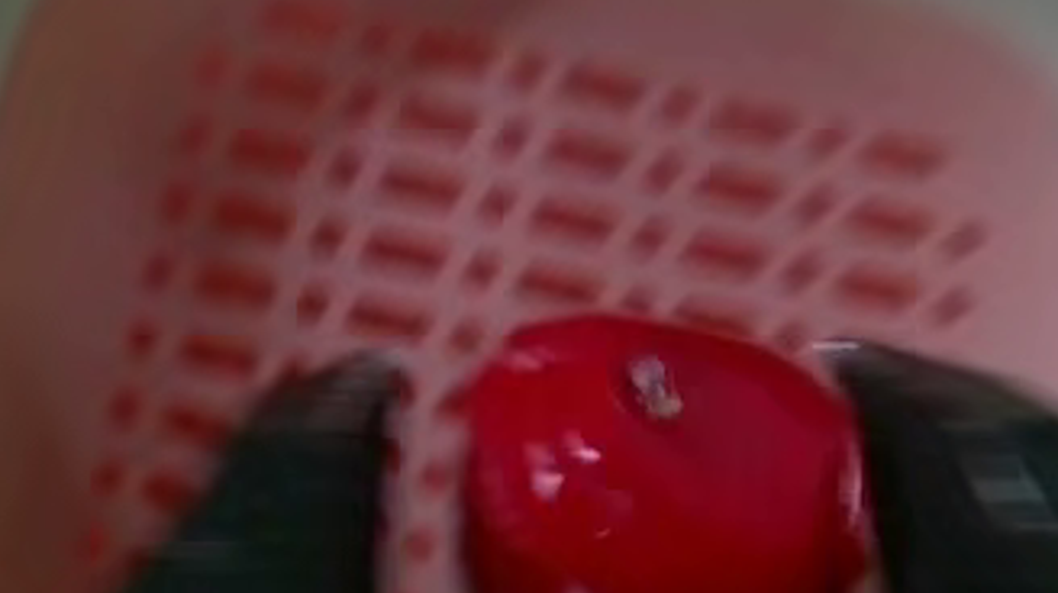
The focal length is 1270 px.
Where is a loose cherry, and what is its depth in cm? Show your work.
Position in the image: (669, 514)
Opposite edges: (463, 530), (862, 495)
Size in pixels = √((862 - 463)² + (530 - 495)²) = 401 px
True size ≈ 2.8 cm
Distance = focal length · true size / size in pixels = 1270 · 2.8 / 401 = 8.9 cm
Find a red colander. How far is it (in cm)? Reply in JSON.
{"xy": [537, 124], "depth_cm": 13.6}
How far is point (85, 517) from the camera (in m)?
0.135
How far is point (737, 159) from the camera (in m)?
0.136
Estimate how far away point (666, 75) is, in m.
0.136
